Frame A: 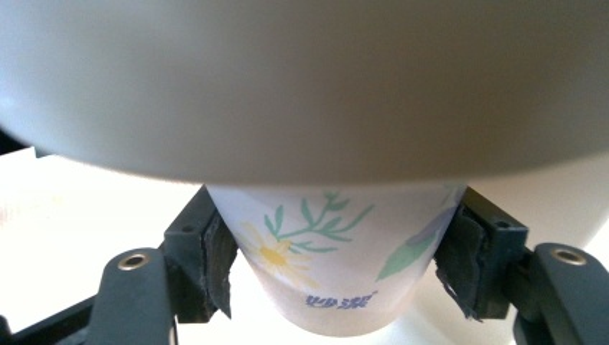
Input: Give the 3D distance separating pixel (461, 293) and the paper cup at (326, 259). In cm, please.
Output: 4.0
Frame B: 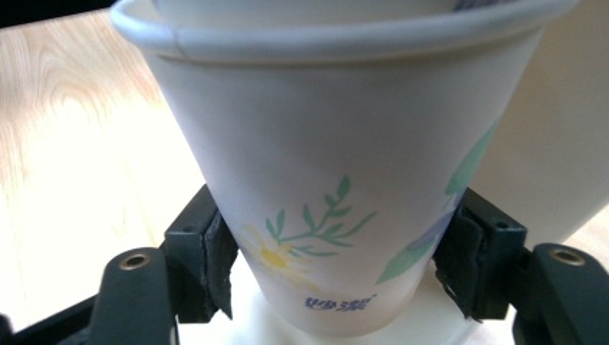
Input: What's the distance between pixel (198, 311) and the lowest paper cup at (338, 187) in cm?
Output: 4.9
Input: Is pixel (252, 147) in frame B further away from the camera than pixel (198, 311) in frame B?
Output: No.
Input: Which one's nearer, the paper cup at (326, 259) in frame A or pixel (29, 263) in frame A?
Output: paper cup at (326, 259) in frame A
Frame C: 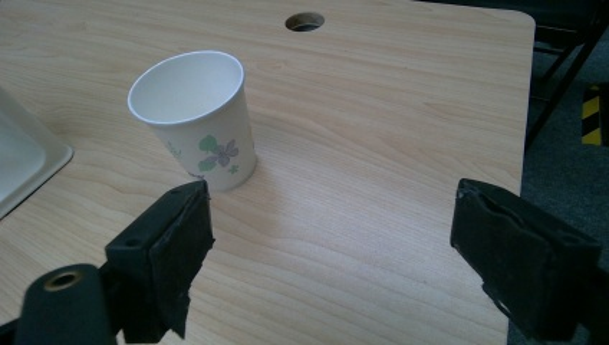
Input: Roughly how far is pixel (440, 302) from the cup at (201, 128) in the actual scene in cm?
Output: 17.0
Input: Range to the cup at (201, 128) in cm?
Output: 18.1
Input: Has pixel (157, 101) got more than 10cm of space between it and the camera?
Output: Yes.
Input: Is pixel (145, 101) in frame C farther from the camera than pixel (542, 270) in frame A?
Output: Yes.
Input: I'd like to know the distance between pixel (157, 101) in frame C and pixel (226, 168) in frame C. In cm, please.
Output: 6.4
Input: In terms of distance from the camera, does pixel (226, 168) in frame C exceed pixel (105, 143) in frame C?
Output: No.
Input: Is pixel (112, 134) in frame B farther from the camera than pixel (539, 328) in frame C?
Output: Yes.
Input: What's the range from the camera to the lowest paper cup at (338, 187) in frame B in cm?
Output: 4.8
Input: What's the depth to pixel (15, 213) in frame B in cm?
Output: 16.6
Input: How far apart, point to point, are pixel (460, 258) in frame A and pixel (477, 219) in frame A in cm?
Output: 1.1
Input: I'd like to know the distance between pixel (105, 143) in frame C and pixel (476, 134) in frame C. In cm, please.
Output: 32.6
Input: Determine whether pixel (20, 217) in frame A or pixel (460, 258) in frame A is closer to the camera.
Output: pixel (460, 258) in frame A
